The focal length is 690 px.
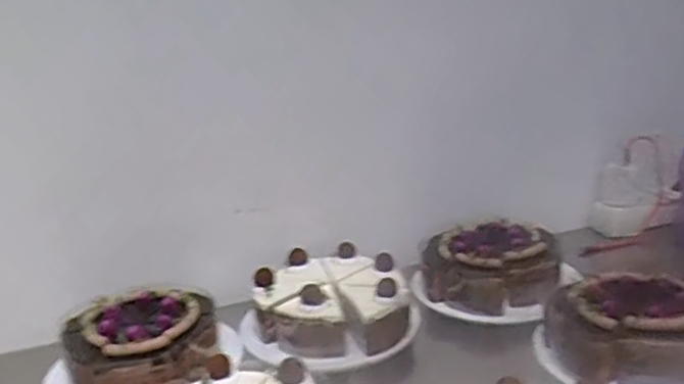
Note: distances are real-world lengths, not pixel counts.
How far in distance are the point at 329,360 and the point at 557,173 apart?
457mm

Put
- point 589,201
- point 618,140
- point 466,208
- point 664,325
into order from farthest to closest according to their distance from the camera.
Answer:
point 466,208
point 589,201
point 618,140
point 664,325

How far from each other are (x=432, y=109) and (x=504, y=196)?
201 millimetres

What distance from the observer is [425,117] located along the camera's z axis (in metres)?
1.017

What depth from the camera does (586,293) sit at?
699 millimetres

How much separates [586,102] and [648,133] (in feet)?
0.360

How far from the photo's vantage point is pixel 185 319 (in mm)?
712

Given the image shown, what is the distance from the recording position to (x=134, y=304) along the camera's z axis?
75.6 cm

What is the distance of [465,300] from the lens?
808mm

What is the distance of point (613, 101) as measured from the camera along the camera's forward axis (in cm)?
79.5

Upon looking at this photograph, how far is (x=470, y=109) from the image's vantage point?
95.0 centimetres

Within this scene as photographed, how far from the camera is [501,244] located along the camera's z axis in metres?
0.826

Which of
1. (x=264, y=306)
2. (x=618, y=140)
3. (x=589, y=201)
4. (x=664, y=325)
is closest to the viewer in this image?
(x=664, y=325)

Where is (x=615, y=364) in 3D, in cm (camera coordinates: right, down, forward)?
(25.8, 16.3, 64.8)

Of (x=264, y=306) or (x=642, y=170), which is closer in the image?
(x=264, y=306)

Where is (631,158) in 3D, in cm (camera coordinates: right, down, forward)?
(38.9, -4.5, 92.2)

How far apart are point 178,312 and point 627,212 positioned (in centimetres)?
66.7

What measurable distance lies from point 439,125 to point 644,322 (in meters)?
0.455

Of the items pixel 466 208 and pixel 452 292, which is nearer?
pixel 452 292

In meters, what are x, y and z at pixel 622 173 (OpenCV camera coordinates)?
(0.388, -0.026, 0.948)

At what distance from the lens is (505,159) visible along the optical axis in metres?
1.010

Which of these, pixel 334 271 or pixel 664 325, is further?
pixel 334 271

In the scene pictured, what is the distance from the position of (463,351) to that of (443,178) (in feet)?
1.079
